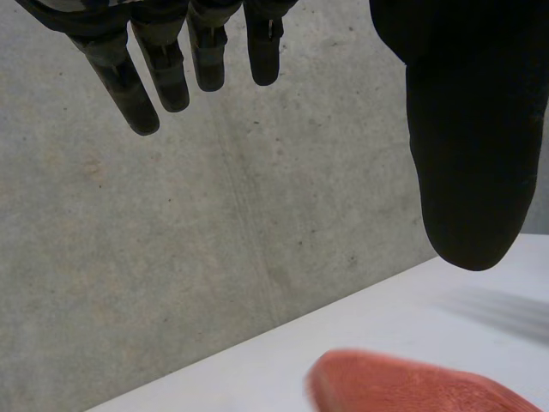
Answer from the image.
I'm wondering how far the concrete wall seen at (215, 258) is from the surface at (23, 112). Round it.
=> That's roughly 42 cm.
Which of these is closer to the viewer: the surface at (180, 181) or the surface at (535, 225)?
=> The surface at (180, 181) is the nearer one.
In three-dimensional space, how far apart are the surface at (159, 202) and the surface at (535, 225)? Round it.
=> That's roughly 106 cm.
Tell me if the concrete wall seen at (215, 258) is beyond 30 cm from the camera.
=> Yep.
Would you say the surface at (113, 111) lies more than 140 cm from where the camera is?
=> Nope.
